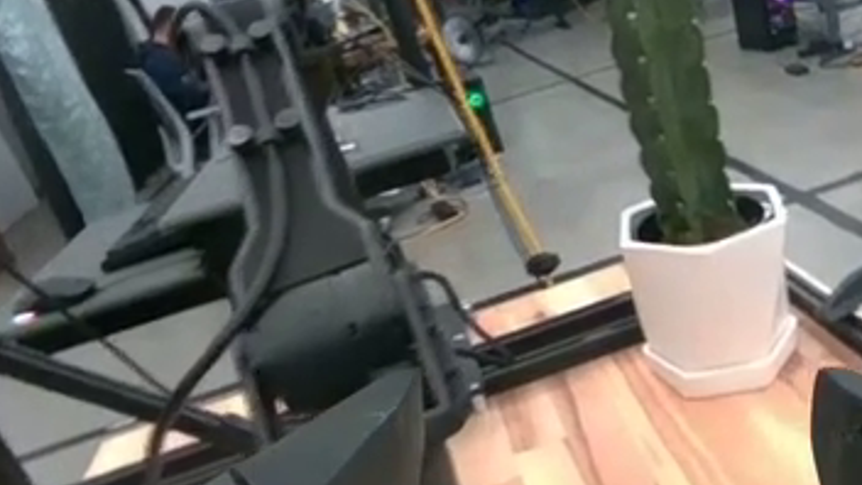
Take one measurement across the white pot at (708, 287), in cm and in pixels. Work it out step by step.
Real size ≈ 11.9 cm
Opposite edges: (637, 308), (783, 279)
Apparent size = √((783 − 637)² + (308 − 279)²) = 149 px
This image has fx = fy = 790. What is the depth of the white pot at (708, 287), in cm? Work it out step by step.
Depth = focal length × real size / apparent size = 790 × 11.9 / 149 = 63.1 cm
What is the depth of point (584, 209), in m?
3.638
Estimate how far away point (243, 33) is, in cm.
39.9
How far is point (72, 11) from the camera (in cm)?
494.1
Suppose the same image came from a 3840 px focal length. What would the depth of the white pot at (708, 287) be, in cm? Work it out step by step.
Depth = focal length × real size / apparent size = 3840 × 11.9 / 149 = 306.7 cm
